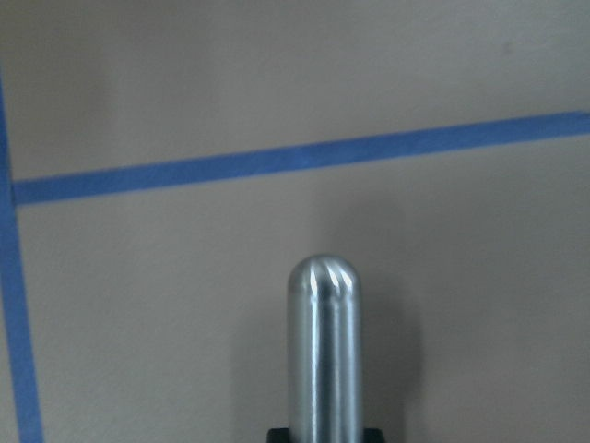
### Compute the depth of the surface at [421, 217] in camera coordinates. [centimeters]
Depth: 17.2 centimeters.

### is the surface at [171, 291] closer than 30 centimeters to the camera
Yes

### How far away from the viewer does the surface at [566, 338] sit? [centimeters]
That's 17.4 centimeters.

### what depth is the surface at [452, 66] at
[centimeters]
17.1 centimeters or so.

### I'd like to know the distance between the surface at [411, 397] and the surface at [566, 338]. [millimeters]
Just about 68 millimeters.

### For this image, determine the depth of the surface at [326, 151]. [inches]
The surface at [326, 151] sits about 6.7 inches away.

